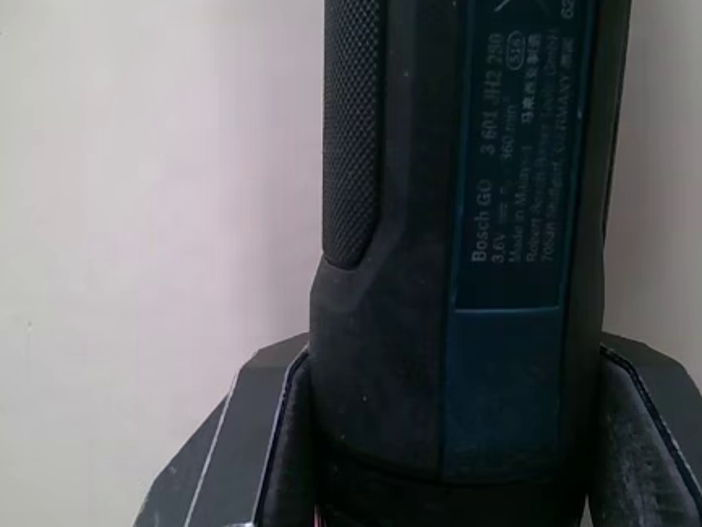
Q1. Is the point at 51,266 further back in the scene than the point at 214,438? Answer yes or no.
A1. yes

Q2. Need depth of the point at 357,511 from the camera.
A2. around 7.6 cm

Q3. distance the point at 51,266 and the point at 573,526
A3. around 10.4 cm

